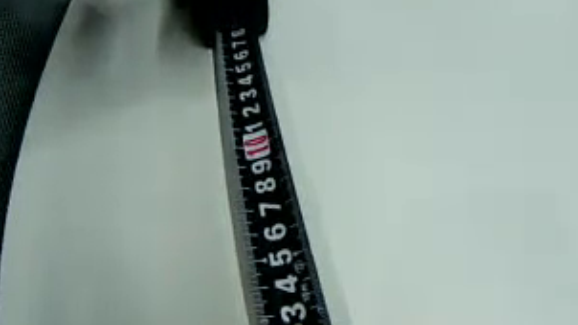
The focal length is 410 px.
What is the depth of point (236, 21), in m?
0.203
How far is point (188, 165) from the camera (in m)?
0.177
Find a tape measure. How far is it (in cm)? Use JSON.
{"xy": [282, 287], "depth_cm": 13.0}
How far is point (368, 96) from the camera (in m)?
0.193
